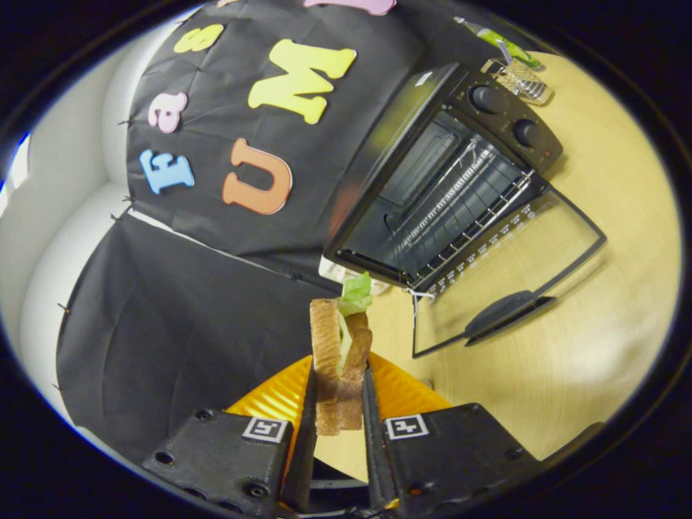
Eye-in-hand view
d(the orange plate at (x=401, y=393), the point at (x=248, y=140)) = 34.8 inches
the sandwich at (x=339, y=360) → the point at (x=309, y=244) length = 32.2 inches
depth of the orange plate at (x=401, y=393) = 3.5 inches
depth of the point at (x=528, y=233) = 8.4 inches
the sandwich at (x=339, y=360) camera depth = 4.6 inches
